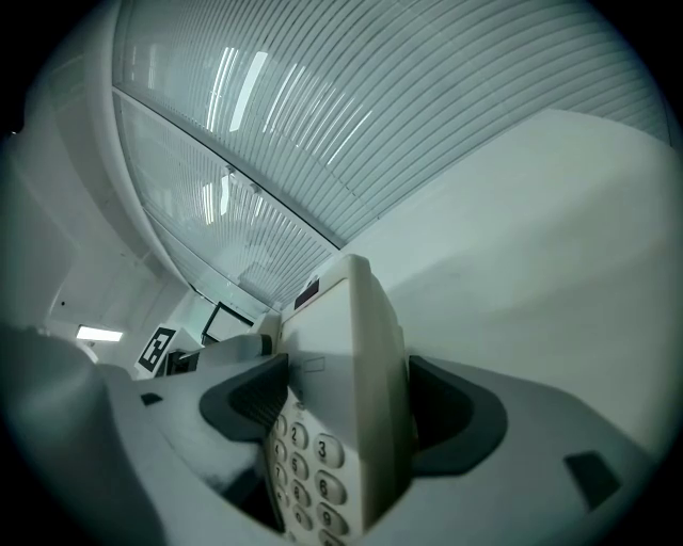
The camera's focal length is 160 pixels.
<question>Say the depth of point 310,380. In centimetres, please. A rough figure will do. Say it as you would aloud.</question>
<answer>Seven centimetres</answer>
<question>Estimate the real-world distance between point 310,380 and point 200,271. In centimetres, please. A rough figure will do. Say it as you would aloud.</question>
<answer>Two hundred nine centimetres</answer>
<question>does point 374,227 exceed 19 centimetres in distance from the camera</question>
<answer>Yes</answer>
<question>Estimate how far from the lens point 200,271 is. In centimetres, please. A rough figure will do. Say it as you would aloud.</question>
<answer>One hundred forty-five centimetres</answer>
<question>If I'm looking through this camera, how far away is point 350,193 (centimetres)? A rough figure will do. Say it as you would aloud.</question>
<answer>Forty centimetres</answer>
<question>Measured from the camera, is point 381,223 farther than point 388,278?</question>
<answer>Yes</answer>
